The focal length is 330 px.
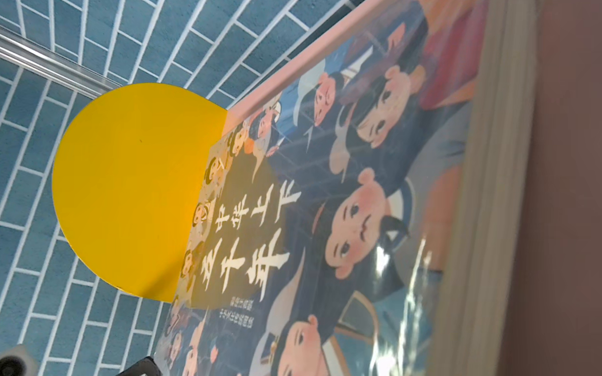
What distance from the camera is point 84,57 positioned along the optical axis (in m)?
0.585

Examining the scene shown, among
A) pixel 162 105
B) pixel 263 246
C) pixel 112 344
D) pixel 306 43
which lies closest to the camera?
pixel 263 246

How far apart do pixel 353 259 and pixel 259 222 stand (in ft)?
0.264

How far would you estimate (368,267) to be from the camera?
94mm

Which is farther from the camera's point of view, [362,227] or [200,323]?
[200,323]

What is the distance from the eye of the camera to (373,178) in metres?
0.108

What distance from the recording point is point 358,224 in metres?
0.105

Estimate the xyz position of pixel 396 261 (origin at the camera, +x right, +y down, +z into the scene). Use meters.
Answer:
(0.025, 0.019, 0.087)

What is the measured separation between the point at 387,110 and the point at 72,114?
0.673 metres

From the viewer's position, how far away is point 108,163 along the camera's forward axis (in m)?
0.300

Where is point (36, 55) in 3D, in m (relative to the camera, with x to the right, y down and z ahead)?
(-0.450, -0.207, 0.572)

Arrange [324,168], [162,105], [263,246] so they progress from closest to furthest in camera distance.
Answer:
[324,168]
[263,246]
[162,105]

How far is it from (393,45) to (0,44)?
2.248ft

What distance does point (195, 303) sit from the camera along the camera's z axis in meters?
0.219

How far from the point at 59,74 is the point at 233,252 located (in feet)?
1.958

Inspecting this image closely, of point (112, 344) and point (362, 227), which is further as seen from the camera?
point (112, 344)

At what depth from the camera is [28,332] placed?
1.621 ft

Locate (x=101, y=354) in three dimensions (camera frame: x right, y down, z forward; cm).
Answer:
(-36.1, 28.2, 54.8)

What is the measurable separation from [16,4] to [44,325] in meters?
0.464

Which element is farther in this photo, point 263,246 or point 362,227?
point 263,246

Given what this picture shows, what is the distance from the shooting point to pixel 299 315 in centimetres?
11.3

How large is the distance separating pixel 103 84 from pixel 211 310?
1.963 feet

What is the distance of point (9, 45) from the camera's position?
55.1cm
